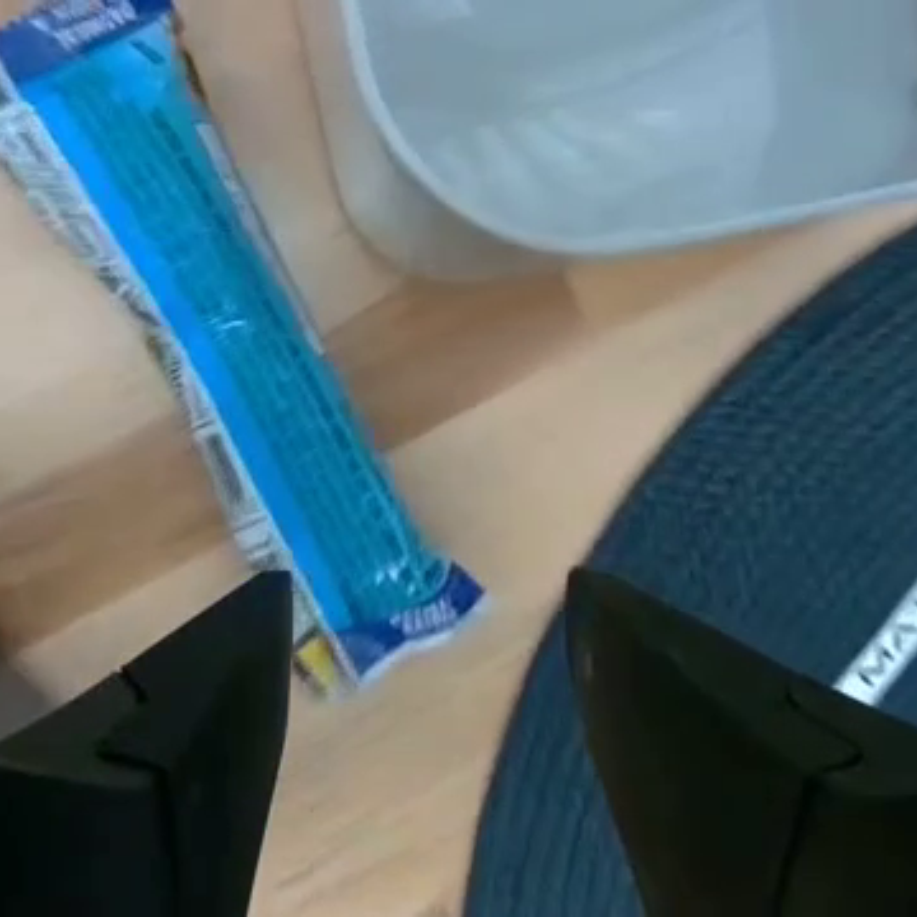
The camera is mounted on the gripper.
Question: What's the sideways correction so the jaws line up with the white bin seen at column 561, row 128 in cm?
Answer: Something like 3.0 centimetres right.

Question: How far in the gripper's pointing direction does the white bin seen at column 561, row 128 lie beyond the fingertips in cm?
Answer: Roughly 8.2 centimetres.

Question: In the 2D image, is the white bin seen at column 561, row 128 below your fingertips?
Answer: No.

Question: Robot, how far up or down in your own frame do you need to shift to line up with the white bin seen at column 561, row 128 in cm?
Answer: Approximately 6.3 centimetres up.

